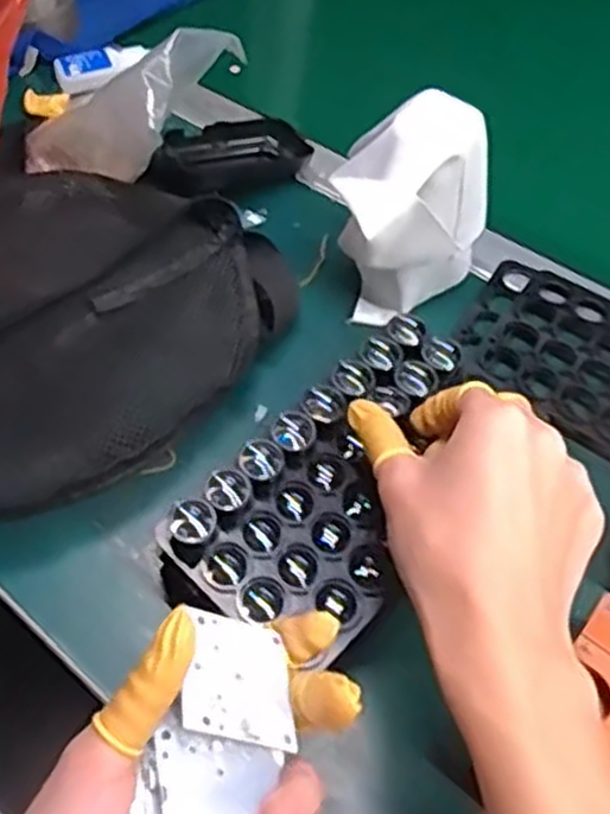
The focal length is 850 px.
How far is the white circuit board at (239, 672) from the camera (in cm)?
31.0
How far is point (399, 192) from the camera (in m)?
0.472
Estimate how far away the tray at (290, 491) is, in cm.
42.4
